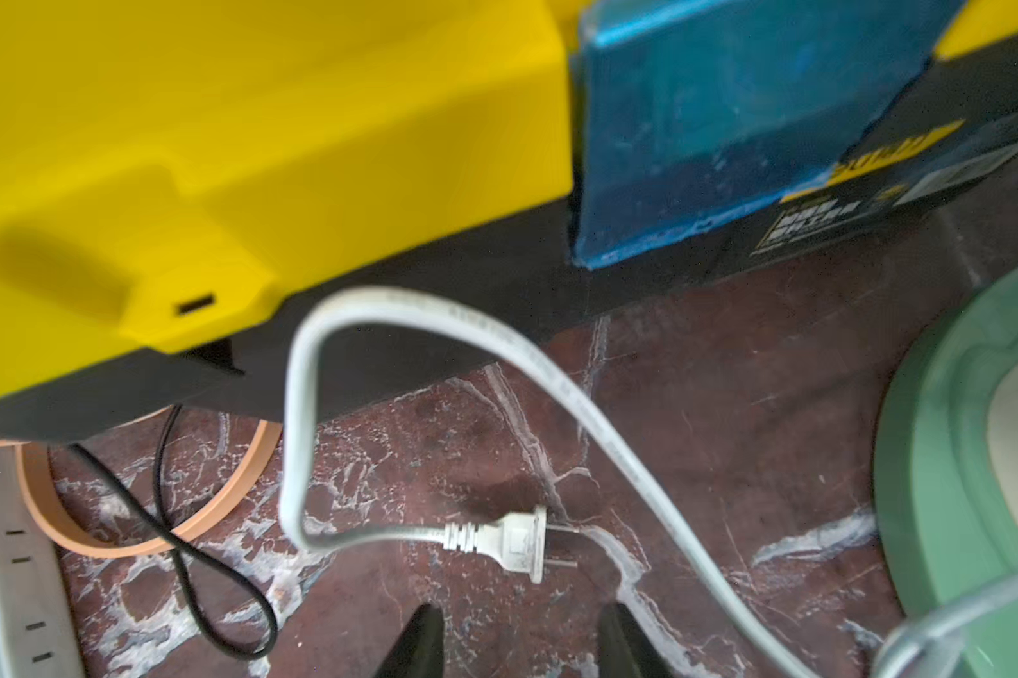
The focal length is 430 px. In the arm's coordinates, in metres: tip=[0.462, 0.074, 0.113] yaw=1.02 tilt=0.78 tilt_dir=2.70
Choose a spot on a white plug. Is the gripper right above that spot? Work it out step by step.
White plug: at (514, 537)
Where the gripper would land: (546, 579)
Error right in the image: about -0.011 m
Error up in the image: about 0.017 m
Image right, in the arm's axes = (cos(yaw), sin(yaw)) = (cos(1.02), sin(1.02)) = (0.523, 0.852)
Image up, in the arm's axes = (-sin(yaw), cos(yaw)) = (-0.852, 0.523)
Move = error right * image right + error up * image up = -0.011 * (0.523, 0.852) + 0.017 * (-0.852, 0.523) = (-0.020, 0.000) m
New position = tip + move = (0.462, 0.074) + (-0.020, 0.000) = (0.442, 0.074) m
Length of the move = sqrt((-0.020)^2 + 0.000^2) = 0.02000 m
Lined up (within 0.02 m)? 0.02000 >= 0.02, so no
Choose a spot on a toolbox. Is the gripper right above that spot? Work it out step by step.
Toolbox: at (233, 152)
Where the gripper would land: (546, 579)
Error right in the image: about -0.032 m
Error up in the image: about 0.064 m
Image right, in the arm's axes = (cos(yaw), sin(yaw)) = (cos(1.02), sin(1.02)) = (0.523, 0.852)
Image up, in the arm's axes = (-sin(yaw), cos(yaw)) = (-0.852, 0.523)
Move = error right * image right + error up * image up = -0.032 * (0.523, 0.852) + 0.064 * (-0.852, 0.523) = (-0.071, 0.006) m
New position = tip + move = (0.462, 0.074) + (-0.071, 0.006) = (0.391, 0.080) m
Length of the move = sqrt((-0.071)^2 + 0.006^2) = 0.071 m
Lined up (within 0.02 m)? 0.071 >= 0.02, so no
